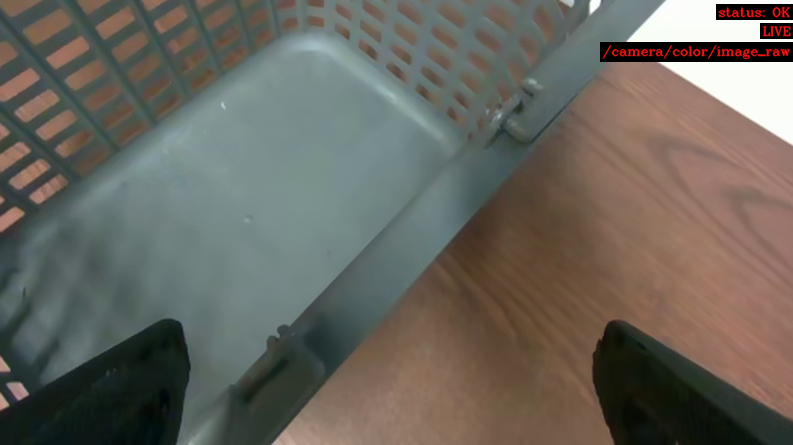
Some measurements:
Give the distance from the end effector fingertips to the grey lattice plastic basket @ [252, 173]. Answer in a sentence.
The gap is 348 millimetres.
